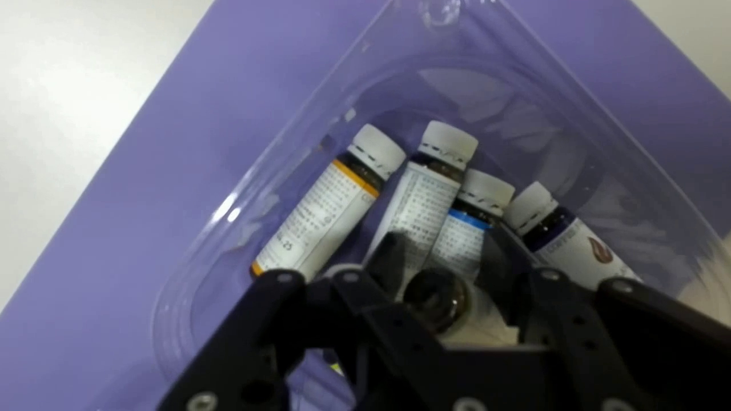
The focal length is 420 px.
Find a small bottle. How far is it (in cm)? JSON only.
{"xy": [486, 192], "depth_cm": 17.1}
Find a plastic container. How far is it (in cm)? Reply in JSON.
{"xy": [445, 63], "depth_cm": 18.2}
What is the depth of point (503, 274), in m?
0.145
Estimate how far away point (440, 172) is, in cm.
16.6
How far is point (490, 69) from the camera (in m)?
0.185
